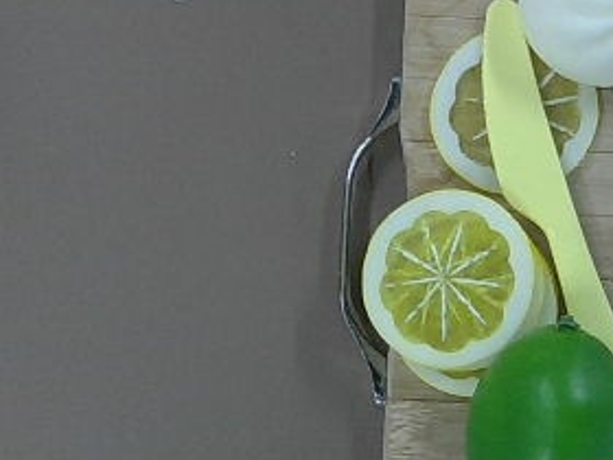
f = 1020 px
In three-dimensional space, how far apart are the surface at (322, 204) and the surface at (353, 417)?
A) 47 mm B) 79 mm
Answer: B
Give an estimate of the distance between the surface at (554, 171) and the surface at (473, 259).
A) 29 mm B) 20 mm C) 43 mm D) 13 mm
Answer: C
Estimate depth: the surface at (322, 204).
A) 186 mm B) 378 mm
Answer: B
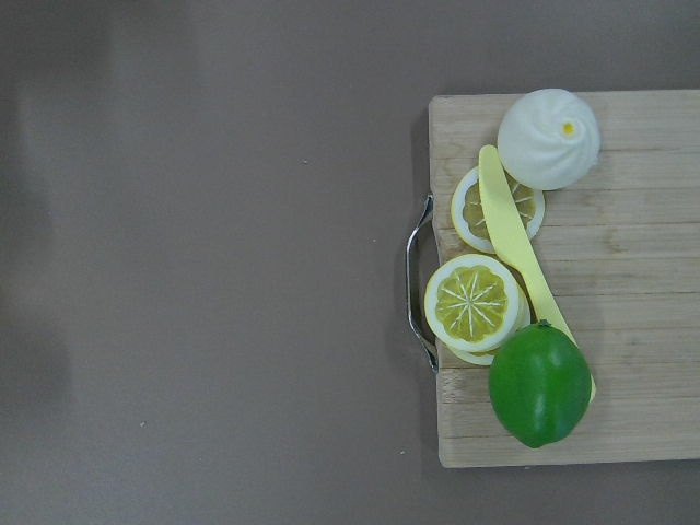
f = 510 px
In three-dimensional space, how far apart are the surface at (456, 117) and the surface at (18, 198)?
A) 170 mm B) 301 mm
Answer: B
Give an estimate of the distance between the surface at (184, 264) and the surface at (362, 294).
A) 123 mm B) 214 mm
Answer: A
Estimate depth: the surface at (362, 294).
A) 562 mm B) 347 mm
Answer: B
